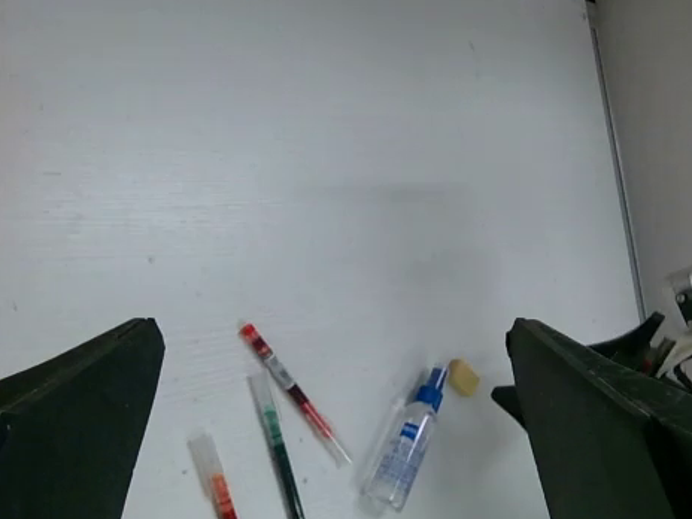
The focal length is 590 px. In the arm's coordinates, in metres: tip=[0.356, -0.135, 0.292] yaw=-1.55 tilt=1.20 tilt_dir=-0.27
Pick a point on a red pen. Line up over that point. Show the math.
Red pen: at (325, 433)
Spot straight below the gripper: (87, 368)
Offset right in the image ≈ 0.181 m
Offset up in the image ≈ -0.048 m
Image right, in the arm's axes = (cos(yaw), sin(yaw)) = (cos(-1.55), sin(-1.55)) = (0.021, -1.000)
Image up, in the arm's axes = (-sin(yaw), cos(yaw)) = (1.000, 0.021)
Move = offset right * image right + offset up * image up = 0.181 * (0.021, -1.000) + (-0.048) * (1.000, 0.021) = (-0.044, -0.182) m
Goal = tip + move = (0.356, -0.135) + (-0.044, -0.182) = (0.312, -0.317) m
Length of the move = sqrt((-0.044)^2 + (-0.182)^2) = 0.187 m
Already lined up (within 0.02 m)? 0.187 >= 0.02, so no
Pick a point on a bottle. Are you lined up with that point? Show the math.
Bottle: at (391, 482)
Spot straight below the gripper: (87, 368)
Offset right in the image ≈ 0.236 m
Offset up in the image ≈ -0.089 m
Image right, in the arm's axes = (cos(yaw), sin(yaw)) = (cos(-1.55), sin(-1.55)) = (0.021, -1.000)
Image up, in the arm's axes = (-sin(yaw), cos(yaw)) = (1.000, 0.021)
Move = offset right * image right + offset up * image up = 0.236 * (0.021, -1.000) + (-0.089) * (1.000, 0.021) = (-0.084, -0.238) m
Goal = tip + move = (0.356, -0.135) + (-0.084, -0.238) = (0.272, -0.373) m
Length of the move = sqrt((-0.084)^2 + (-0.238)^2) = 0.252 m
Lined up (within 0.02 m)? 0.252 >= 0.02, so no
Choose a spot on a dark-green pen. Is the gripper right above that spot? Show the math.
Dark-green pen: at (266, 403)
Spot straight below the gripper: (87, 368)
Offset right in the image ≈ 0.128 m
Offset up in the image ≈ -0.024 m
Image right, in the arm's axes = (cos(yaw), sin(yaw)) = (cos(-1.55), sin(-1.55)) = (0.021, -1.000)
Image up, in the arm's axes = (-sin(yaw), cos(yaw)) = (1.000, 0.021)
Move = offset right * image right + offset up * image up = 0.128 * (0.021, -1.000) + (-0.024) * (1.000, 0.021) = (-0.021, -0.129) m
Goal = tip + move = (0.356, -0.135) + (-0.021, -0.129) = (0.335, -0.264) m
Length of the move = sqrt((-0.021)^2 + (-0.129)^2) = 0.131 m
Lined up (within 0.02 m)? 0.131 >= 0.02, so no
